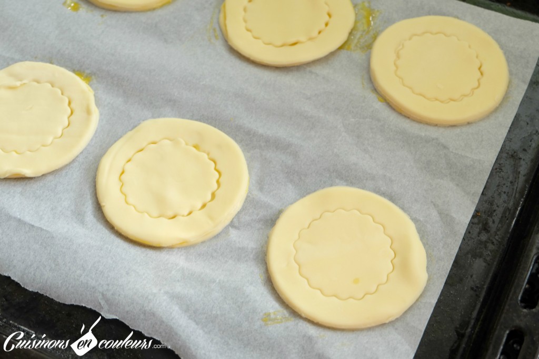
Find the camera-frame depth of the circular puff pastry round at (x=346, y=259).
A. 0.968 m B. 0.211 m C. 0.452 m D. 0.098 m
C.
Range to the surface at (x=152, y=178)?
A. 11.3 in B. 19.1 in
B.
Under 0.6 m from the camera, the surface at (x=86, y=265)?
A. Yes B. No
A.
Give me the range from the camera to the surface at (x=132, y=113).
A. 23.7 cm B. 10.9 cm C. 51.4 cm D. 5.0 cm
C.
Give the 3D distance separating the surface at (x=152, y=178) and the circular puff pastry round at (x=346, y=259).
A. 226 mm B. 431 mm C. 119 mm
C.
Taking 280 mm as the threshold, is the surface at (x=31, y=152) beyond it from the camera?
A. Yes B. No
A.
